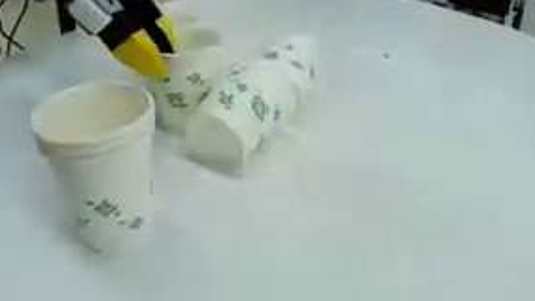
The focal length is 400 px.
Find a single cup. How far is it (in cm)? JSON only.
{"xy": [99, 158], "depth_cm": 19.5}
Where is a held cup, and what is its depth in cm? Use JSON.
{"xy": [186, 78], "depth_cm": 32.1}
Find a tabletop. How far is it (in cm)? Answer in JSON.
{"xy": [477, 199], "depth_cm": 25.5}
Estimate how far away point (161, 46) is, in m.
0.317
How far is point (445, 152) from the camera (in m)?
0.300
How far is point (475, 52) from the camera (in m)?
0.477
